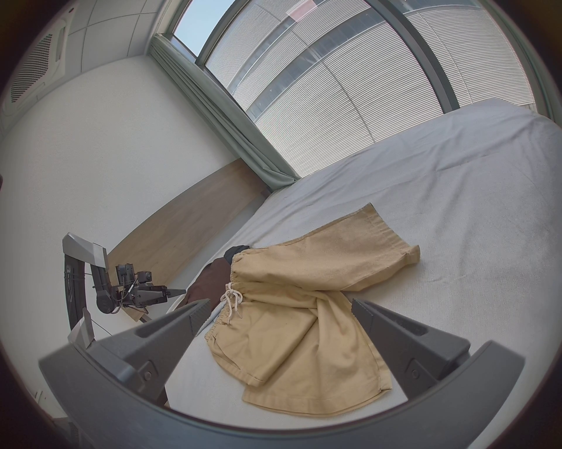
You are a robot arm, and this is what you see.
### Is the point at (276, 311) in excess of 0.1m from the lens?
yes

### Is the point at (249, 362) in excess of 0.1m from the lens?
yes

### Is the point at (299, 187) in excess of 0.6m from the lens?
yes

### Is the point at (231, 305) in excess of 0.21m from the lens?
yes

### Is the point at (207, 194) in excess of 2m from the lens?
no

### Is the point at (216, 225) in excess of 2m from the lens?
no

